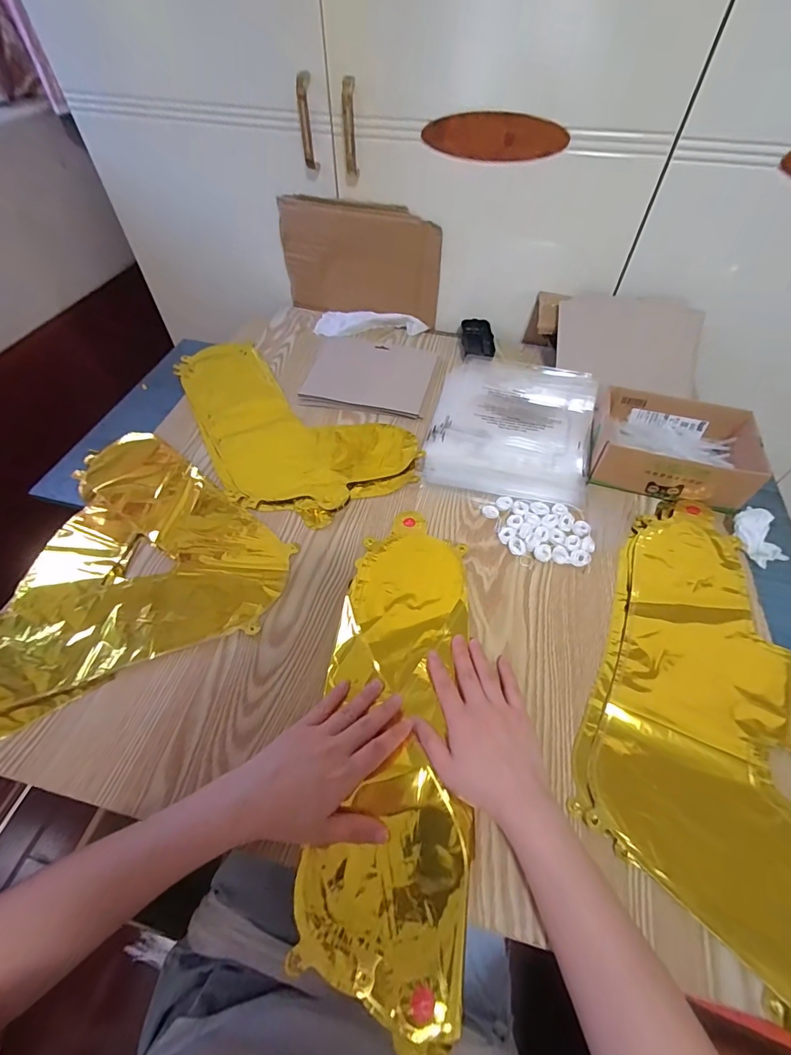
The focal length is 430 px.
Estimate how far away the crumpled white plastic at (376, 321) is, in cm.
76.2
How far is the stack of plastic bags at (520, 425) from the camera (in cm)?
62.4
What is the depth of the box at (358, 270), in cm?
73.1
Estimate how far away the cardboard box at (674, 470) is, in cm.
55.5
